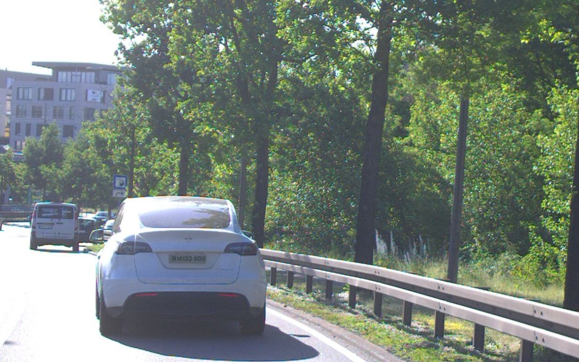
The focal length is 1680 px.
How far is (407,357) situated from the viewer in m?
16.1

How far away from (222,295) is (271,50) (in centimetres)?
1922

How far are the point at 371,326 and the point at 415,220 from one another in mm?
34385

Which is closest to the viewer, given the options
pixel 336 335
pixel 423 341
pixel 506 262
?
pixel 423 341

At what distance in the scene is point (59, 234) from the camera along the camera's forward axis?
212ft

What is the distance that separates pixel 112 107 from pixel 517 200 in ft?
64.5

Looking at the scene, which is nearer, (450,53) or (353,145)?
(450,53)

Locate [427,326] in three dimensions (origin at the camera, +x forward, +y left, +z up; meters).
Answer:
(20.03, -1.65, -1.73)

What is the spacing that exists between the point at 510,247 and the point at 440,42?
1813 centimetres

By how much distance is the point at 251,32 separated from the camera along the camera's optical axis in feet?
131

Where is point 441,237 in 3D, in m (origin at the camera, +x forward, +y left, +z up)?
(49.75, -4.51, -1.66)

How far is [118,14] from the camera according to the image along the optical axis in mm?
51063

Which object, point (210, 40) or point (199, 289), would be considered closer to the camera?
point (199, 289)

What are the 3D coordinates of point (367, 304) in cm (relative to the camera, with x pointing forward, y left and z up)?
(2414, -112, -177)

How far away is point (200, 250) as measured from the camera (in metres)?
18.3

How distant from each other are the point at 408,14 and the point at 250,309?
8756mm

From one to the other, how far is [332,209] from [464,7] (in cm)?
3149

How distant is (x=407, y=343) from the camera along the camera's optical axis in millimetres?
17634

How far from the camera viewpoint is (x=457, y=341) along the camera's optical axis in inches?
702

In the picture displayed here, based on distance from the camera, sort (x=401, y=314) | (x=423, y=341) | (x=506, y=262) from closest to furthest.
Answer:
(x=423, y=341)
(x=401, y=314)
(x=506, y=262)

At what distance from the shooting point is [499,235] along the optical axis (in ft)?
140

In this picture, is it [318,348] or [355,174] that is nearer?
[318,348]

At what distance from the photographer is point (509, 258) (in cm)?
3828
